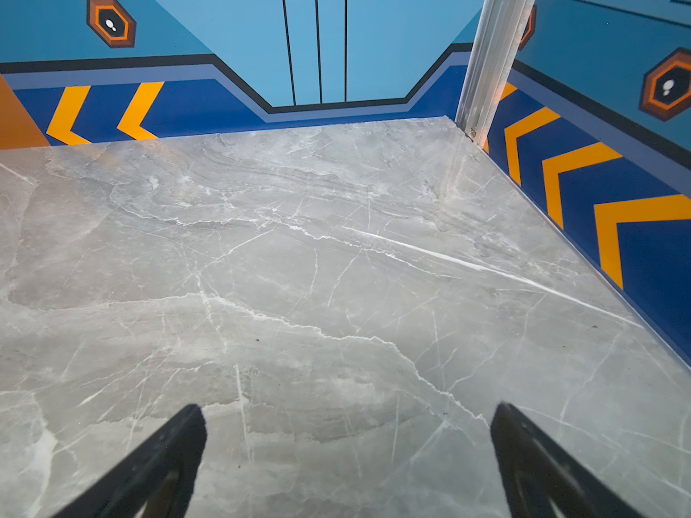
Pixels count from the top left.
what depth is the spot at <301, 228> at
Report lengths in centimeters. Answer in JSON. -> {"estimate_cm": 26.8}
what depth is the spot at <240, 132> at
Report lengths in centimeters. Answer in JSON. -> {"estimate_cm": 38.9}
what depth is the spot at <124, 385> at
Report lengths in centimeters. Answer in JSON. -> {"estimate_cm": 17.9}
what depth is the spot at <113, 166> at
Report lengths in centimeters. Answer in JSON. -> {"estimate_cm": 33.0}
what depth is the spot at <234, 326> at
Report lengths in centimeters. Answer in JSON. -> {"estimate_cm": 20.4}
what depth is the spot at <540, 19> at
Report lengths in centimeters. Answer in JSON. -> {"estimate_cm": 32.8}
